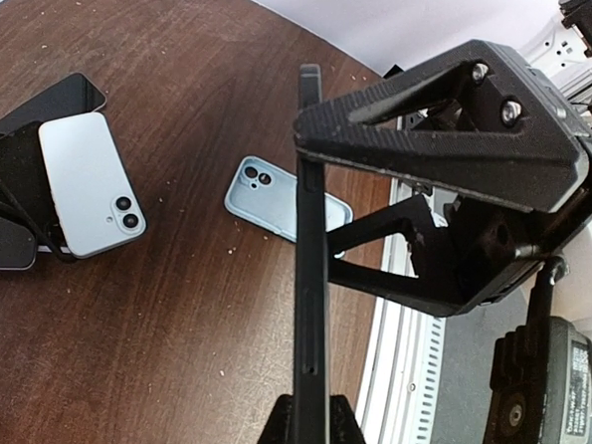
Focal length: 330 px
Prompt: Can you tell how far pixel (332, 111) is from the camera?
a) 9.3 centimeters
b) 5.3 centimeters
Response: a

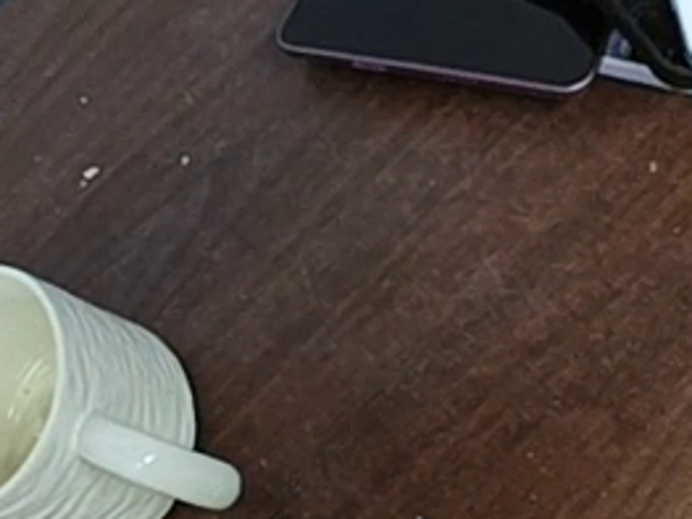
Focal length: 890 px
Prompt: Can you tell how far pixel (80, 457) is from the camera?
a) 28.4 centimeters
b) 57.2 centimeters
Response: a

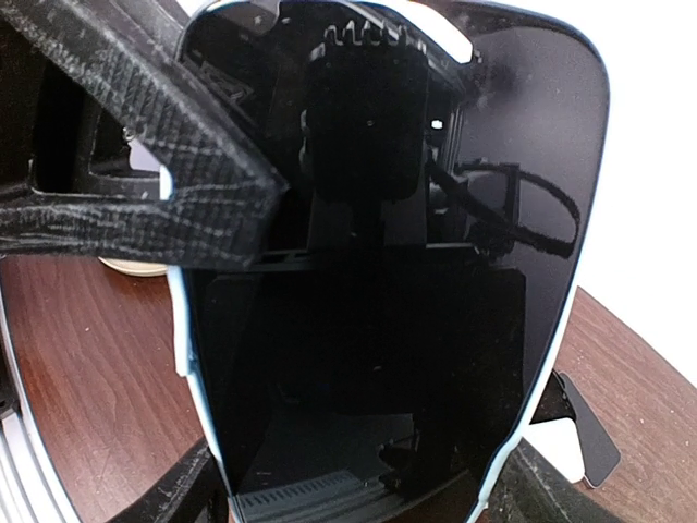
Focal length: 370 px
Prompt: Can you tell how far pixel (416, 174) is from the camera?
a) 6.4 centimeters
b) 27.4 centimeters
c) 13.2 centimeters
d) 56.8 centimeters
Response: a

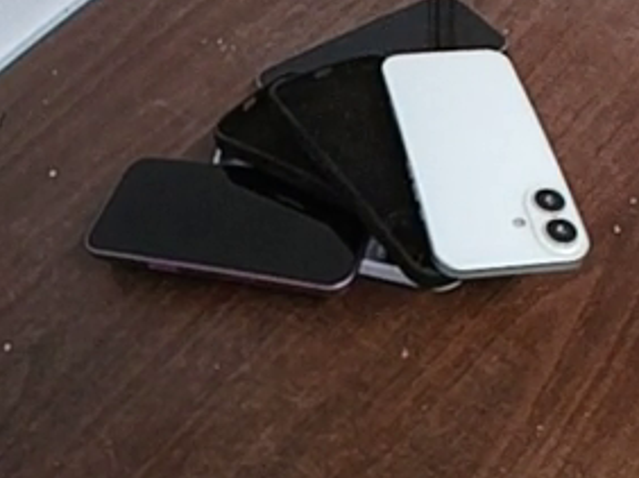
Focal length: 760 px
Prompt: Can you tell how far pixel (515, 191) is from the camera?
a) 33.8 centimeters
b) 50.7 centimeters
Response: a

